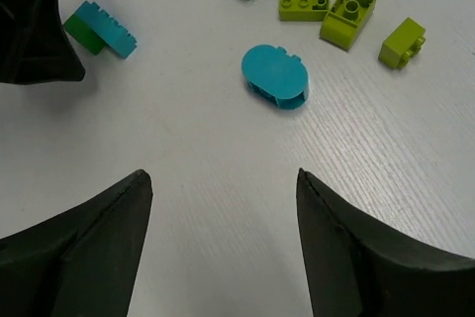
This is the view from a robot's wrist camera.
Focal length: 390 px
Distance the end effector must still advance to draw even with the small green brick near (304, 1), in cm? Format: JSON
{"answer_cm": 24.9}

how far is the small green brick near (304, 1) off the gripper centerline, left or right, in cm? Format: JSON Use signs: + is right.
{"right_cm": 6.6}

